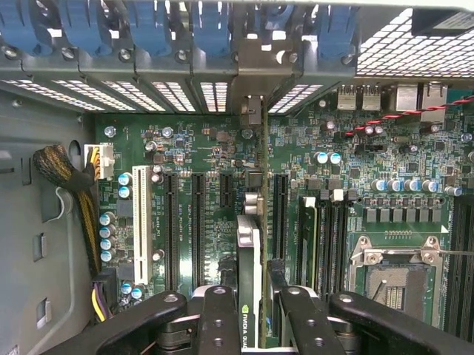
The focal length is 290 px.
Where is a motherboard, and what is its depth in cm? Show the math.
Location: (358, 205)
Edge pixels: (98, 195), (452, 213)
Apparent size = sqrt((452 - 98)^2 + (213 - 195)^2) = 354 px
True size: about 27.4 cm
Distance from the camera = focal length * true size / apparent size = 290 * 27.4 / 354 = 22.4 cm
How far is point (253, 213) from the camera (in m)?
0.17
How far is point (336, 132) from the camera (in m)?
0.22
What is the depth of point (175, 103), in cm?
17.0
